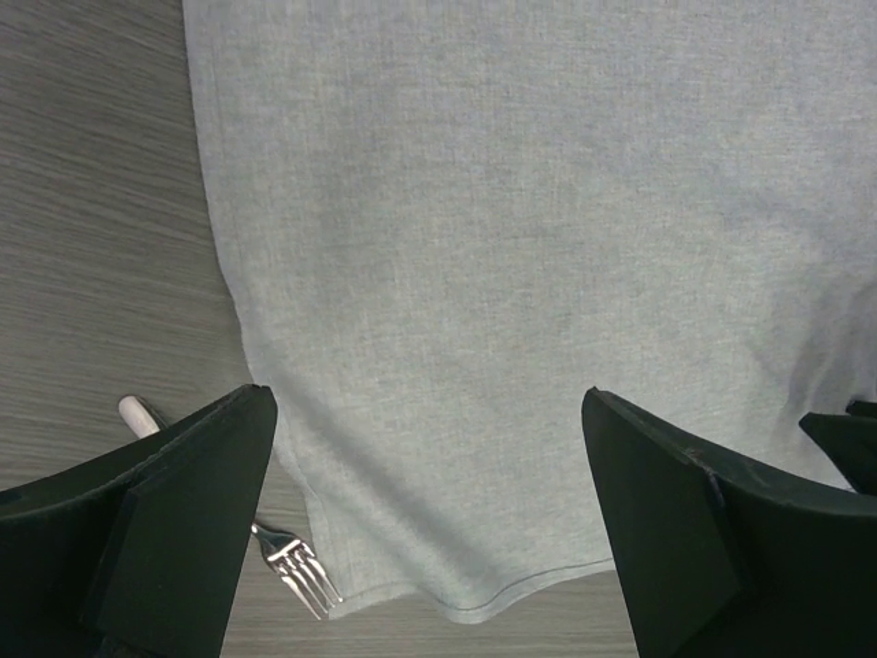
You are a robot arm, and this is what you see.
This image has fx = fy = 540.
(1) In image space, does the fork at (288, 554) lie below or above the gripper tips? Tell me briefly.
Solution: In the 2D image, the fork at (288, 554) is below the gripper tips.
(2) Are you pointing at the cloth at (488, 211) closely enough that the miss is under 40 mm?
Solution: No.
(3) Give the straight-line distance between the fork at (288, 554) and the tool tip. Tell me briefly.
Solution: The distance from the fingertips to the fork at (288, 554) is 216 mm.
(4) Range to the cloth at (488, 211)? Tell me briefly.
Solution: The cloth at (488, 211) appears at a camera distance of 308 mm.
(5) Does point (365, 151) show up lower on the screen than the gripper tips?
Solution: No.
